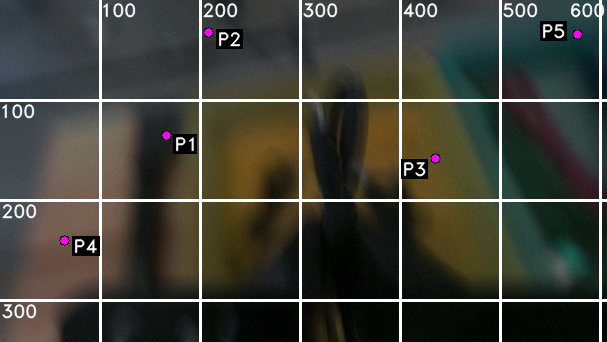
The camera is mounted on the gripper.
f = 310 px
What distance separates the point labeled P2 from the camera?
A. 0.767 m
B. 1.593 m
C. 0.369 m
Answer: B. 1.593 m
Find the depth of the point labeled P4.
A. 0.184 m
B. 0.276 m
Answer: B. 0.276 m
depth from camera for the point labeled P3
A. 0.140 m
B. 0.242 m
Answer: B. 0.242 m
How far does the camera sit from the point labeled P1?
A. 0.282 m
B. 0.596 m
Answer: A. 0.282 m
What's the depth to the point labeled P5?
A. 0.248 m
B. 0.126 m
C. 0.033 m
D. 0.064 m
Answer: A. 0.248 m
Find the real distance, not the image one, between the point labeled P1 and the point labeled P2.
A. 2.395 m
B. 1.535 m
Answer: B. 1.535 m
